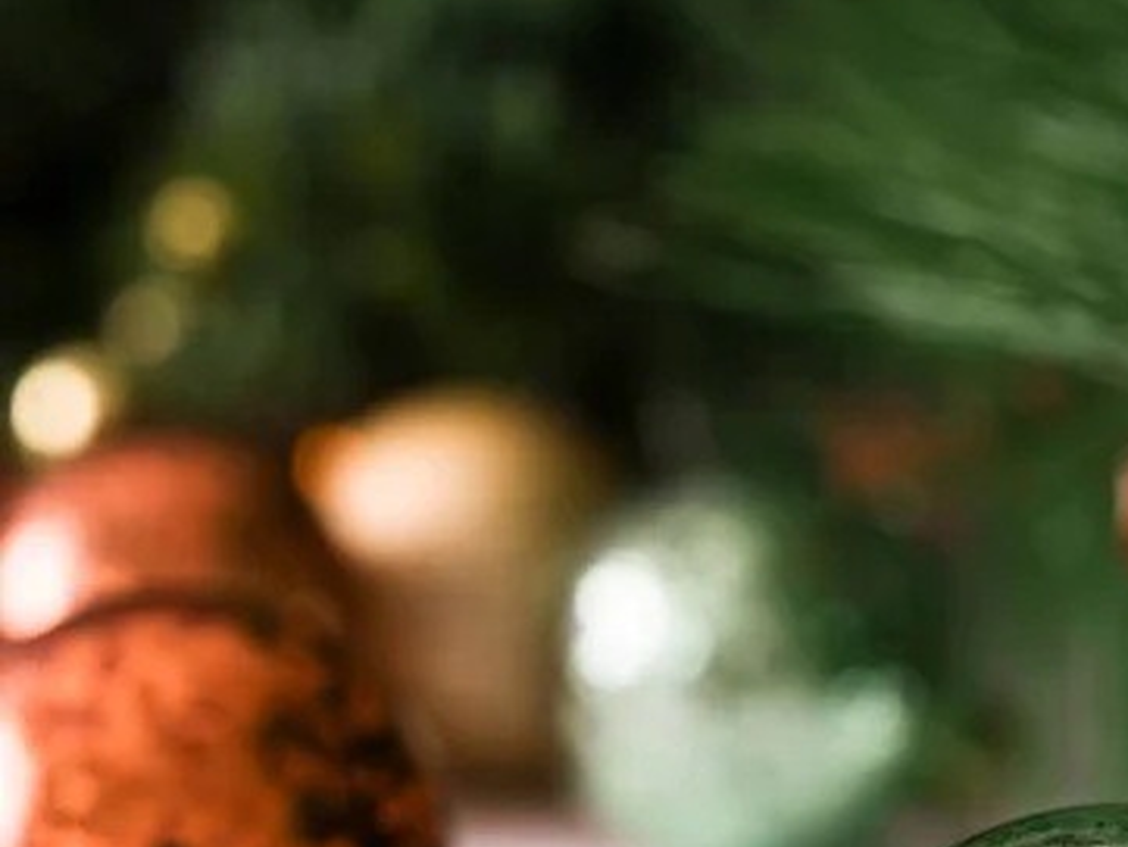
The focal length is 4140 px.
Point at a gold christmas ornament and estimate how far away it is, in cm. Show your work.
Position in the image: (464, 561)
Edge pixels: (432, 395), (507, 782)
Size in the image = sqrt((507 - 432)**2 + (782 - 395)**2) = 394 px
True size ~ 6.0 cm
Depth = focal length * true size / size in the image = 4140 * 6.0 / 394 = 63.0 cm
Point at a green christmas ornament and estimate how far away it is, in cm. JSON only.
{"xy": [745, 679], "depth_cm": 56.1}
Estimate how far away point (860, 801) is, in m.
0.568
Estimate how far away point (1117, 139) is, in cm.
48.1
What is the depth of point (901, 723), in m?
0.564
